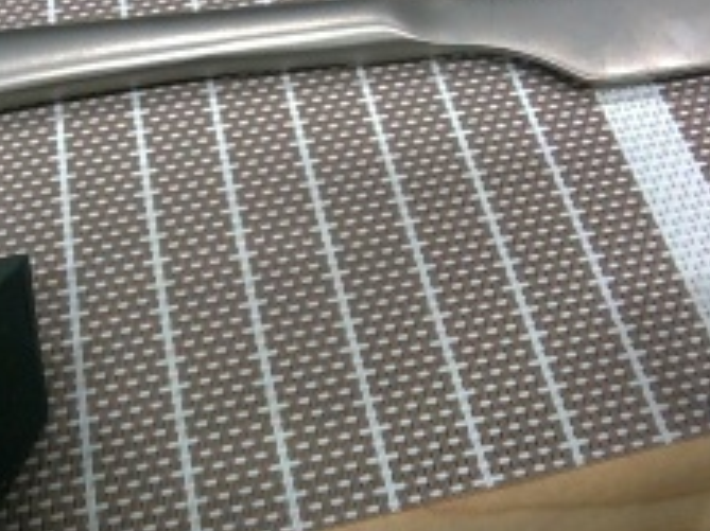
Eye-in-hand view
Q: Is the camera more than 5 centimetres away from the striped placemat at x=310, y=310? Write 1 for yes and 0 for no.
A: 1
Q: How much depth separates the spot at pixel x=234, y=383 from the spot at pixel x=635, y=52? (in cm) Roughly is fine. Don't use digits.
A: two centimetres
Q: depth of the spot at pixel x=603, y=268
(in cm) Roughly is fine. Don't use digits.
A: eleven centimetres
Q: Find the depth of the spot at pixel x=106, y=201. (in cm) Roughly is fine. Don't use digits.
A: eleven centimetres
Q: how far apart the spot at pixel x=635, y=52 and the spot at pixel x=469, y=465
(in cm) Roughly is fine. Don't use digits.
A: eight centimetres
